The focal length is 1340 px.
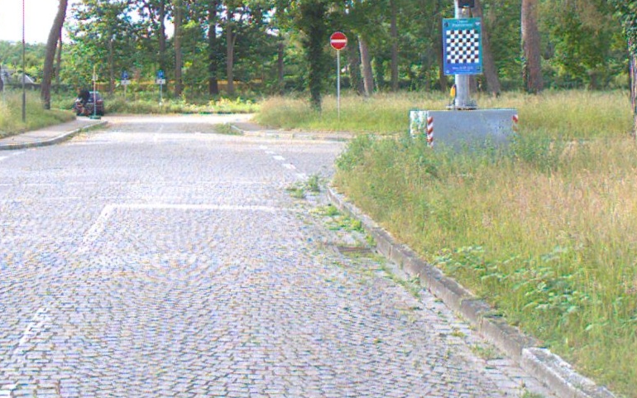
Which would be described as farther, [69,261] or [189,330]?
[69,261]

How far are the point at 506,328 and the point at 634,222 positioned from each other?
3.74 feet

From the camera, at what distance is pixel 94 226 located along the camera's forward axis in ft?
48.6

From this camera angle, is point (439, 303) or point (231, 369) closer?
point (231, 369)

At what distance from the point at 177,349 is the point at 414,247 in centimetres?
541

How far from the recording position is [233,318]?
9087mm

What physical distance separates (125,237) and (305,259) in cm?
217

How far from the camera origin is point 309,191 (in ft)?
68.0

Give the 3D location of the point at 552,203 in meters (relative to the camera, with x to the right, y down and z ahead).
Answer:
(1.80, 0.03, 10.51)

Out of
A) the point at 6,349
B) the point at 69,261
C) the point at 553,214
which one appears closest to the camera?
the point at 6,349

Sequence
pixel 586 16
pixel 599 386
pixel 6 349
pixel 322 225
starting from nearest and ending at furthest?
pixel 599 386
pixel 6 349
pixel 322 225
pixel 586 16

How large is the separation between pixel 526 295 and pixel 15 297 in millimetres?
3661

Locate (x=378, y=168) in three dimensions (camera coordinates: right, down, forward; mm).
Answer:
(811, -398, 18146)

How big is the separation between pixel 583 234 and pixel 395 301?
1.69 metres

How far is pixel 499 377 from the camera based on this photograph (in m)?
7.85

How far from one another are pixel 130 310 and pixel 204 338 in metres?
1.10

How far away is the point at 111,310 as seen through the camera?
921 centimetres

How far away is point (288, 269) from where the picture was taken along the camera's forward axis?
1173cm

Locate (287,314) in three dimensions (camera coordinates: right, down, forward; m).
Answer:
(-0.22, 0.76, 9.35)

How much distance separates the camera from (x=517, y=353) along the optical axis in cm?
856

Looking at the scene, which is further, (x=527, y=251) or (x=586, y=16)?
(x=586, y=16)

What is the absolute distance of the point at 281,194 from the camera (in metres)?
19.9

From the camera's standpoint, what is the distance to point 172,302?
31.8 feet
